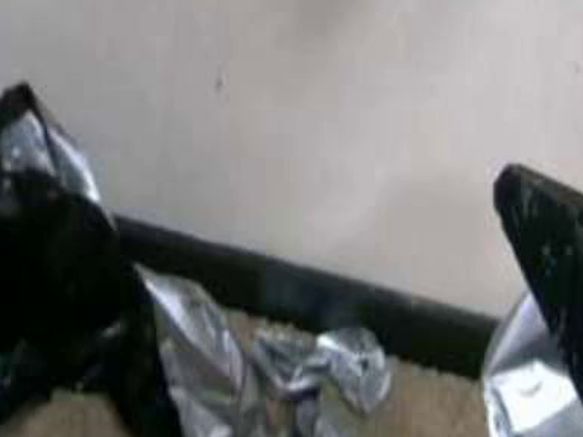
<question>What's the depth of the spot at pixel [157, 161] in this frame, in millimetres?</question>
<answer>It's roughly 558 millimetres from the lens.</answer>
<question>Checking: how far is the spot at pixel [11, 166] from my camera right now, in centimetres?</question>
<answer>39.7 centimetres, roughly.</answer>
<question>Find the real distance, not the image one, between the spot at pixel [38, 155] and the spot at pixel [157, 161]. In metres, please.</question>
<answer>About 0.162 metres apart.</answer>
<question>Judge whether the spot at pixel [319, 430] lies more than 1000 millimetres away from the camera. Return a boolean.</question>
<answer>false</answer>
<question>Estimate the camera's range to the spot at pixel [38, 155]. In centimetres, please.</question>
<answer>It's about 40.1 centimetres away.</answer>
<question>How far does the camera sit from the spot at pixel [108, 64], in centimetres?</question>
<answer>I'd say 51.0 centimetres.</answer>
